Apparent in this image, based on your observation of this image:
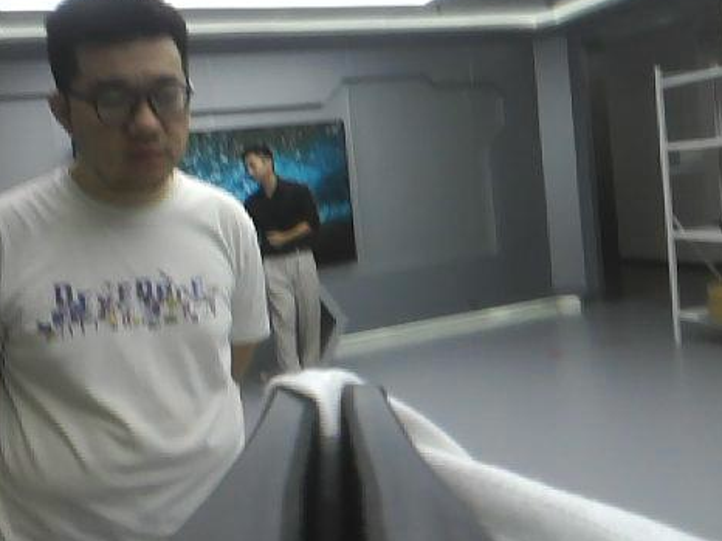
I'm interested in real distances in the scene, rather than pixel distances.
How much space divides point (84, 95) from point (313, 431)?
88.0 centimetres

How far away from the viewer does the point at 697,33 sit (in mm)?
5784

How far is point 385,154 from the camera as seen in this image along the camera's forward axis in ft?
20.366

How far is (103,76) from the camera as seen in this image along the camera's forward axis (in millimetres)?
877

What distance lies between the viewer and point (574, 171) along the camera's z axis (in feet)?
21.546

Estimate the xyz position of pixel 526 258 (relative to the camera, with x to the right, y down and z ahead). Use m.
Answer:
(1.439, -0.112, 6.781)

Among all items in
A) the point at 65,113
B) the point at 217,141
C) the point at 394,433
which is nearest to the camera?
the point at 394,433

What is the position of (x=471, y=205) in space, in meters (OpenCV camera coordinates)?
(0.940, -0.557, 6.546)

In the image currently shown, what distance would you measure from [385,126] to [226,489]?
6.240 metres

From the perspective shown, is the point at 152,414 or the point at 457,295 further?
the point at 457,295

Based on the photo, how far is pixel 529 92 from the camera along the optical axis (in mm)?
6766

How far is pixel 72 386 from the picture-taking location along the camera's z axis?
3.199 feet

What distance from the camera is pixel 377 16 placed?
5.952m

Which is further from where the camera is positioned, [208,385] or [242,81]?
[242,81]

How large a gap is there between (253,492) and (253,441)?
0.49 inches

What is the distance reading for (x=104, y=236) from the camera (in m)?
0.992

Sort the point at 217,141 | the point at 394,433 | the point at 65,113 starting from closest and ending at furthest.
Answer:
1. the point at 394,433
2. the point at 65,113
3. the point at 217,141

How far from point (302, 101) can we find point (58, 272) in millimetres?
5126

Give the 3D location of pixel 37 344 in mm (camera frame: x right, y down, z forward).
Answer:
(-406, 93, 955)

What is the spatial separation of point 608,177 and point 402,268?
80.11 inches

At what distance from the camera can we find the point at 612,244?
6.771 metres

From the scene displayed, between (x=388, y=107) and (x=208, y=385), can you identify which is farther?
(x=388, y=107)

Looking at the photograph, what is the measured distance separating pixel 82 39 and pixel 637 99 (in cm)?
623.7
